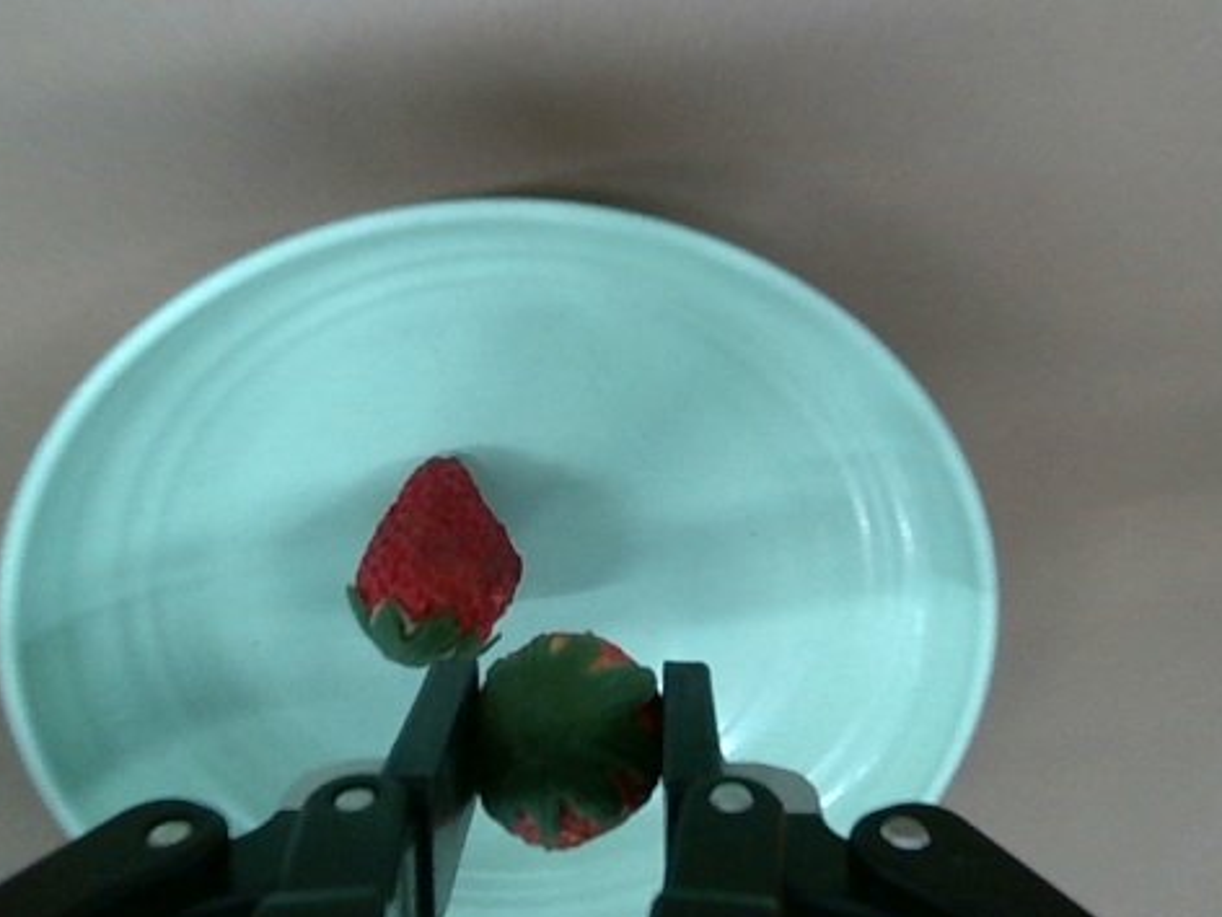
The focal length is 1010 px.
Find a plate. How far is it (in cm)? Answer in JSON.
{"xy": [700, 382], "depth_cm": 20.3}
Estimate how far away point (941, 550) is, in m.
0.207
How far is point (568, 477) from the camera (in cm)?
21.0
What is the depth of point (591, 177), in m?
0.193
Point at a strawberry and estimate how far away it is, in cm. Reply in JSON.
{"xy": [563, 739], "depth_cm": 14.0}
